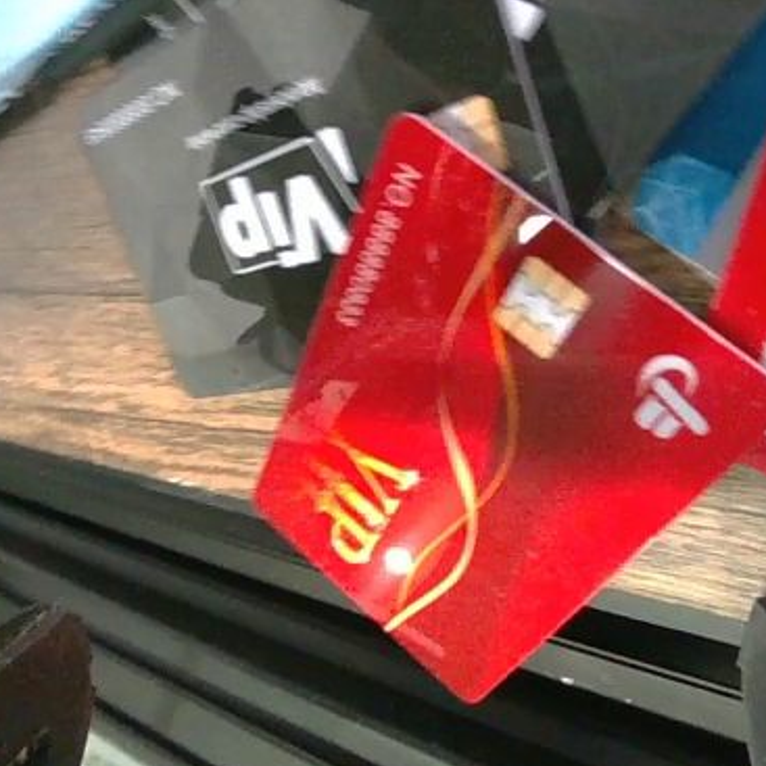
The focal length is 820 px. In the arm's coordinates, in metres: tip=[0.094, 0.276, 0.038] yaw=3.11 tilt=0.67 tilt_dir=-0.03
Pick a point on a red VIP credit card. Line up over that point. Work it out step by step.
Red VIP credit card: pixel (506, 410)
Where the gripper would land: (530, 549)
Offset right in the picture ≈ -0.004 m
Offset up in the picture ≈ 0.021 m
Picture right, in the arm's axes = (cos(yaw), sin(yaw)) = (cos(3.11), sin(3.11)) = (-1.000, 0.032)
Picture up, in the arm's axes = (-sin(yaw), cos(yaw)) = (-0.032, -1.000)
Move = offset right × picture right + offset up × picture up = -0.004 × (-1.000, 0.032) + 0.021 × (-0.032, -1.000) = (0.003, -0.021) m
Target = tip + move = (0.094, 0.276) + (0.003, -0.021) = (0.097, 0.255) m
Distance to move = √(0.003² + (-0.021)²) = 0.021 m
Lined up before moving (within 0.02 m)? 0.021 ≥ 0.02, so no
